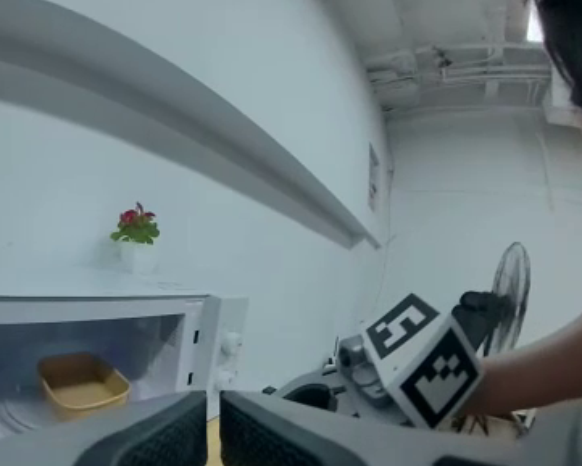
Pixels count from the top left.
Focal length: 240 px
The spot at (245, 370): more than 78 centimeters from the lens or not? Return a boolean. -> true
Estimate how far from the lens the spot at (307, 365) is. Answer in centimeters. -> roughly 160 centimeters
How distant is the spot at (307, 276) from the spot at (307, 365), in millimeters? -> roughly 670 millimeters
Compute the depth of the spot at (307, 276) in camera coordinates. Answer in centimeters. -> roughly 146 centimeters
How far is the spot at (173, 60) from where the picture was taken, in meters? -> roughly 0.47 meters
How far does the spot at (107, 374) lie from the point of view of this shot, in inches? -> roughly 11 inches
